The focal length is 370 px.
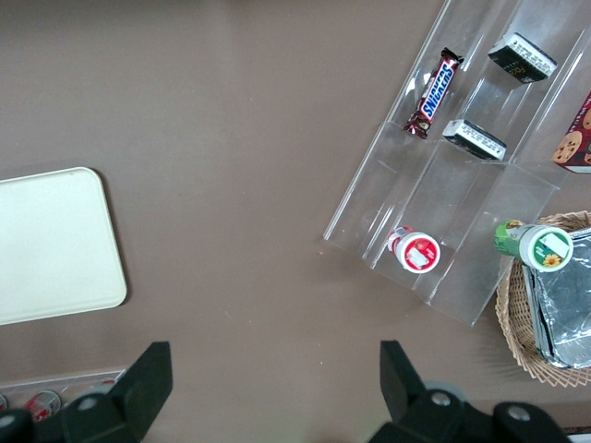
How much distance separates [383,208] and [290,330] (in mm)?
267

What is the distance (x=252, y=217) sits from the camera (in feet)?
2.010

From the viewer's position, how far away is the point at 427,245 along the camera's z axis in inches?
16.74

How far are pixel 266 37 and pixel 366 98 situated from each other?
18.3 centimetres

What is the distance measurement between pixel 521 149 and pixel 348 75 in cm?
29.6

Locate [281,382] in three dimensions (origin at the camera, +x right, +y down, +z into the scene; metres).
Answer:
(-0.036, 0.293, 0.656)

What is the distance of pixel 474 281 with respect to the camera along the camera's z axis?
1.742ft

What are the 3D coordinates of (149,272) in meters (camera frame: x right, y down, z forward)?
(-0.259, 0.092, 0.627)

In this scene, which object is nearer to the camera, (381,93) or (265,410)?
(381,93)

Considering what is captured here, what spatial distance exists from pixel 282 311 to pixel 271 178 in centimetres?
23.0

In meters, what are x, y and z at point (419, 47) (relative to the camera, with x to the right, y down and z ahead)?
(0.185, -0.267, 0.574)

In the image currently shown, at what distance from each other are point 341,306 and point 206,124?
1.248 feet

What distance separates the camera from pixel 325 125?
59.1cm

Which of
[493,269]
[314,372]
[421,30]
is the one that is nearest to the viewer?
[493,269]

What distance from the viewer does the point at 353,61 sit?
0.578 meters

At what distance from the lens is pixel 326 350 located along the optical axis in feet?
2.117

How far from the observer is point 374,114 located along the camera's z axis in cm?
58.8

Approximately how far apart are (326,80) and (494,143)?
265 mm

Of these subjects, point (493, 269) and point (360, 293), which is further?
point (360, 293)

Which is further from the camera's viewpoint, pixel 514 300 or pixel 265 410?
pixel 265 410

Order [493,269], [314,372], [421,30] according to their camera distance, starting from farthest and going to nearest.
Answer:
[314,372] → [421,30] → [493,269]

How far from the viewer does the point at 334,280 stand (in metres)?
0.626

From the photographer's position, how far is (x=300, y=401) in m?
0.661
